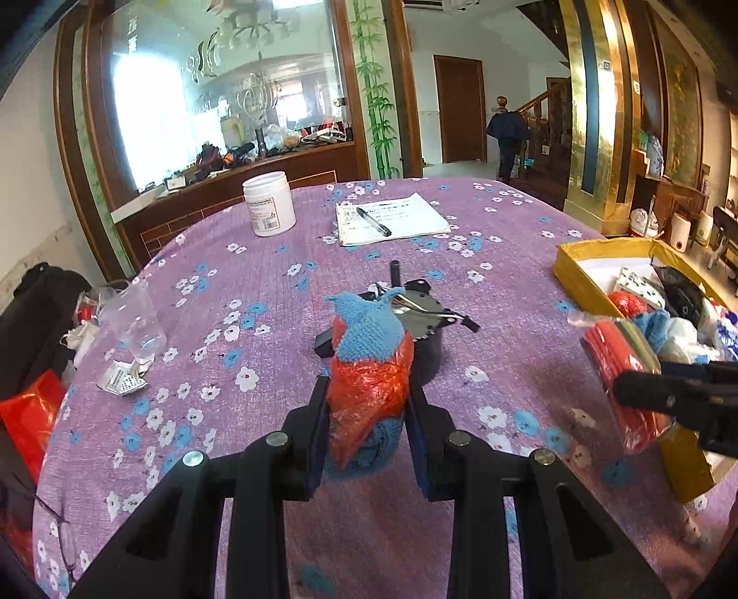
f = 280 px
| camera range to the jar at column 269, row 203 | 45.2cm. |
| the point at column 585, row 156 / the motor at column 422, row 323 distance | 226.7cm. |
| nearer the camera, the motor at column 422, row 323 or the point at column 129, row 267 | The motor at column 422, row 323. |
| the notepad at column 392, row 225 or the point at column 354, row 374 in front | The point at column 354, row 374. |
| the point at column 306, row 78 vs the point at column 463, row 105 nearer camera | The point at column 306, row 78. |
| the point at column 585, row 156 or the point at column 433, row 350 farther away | The point at column 585, row 156. |
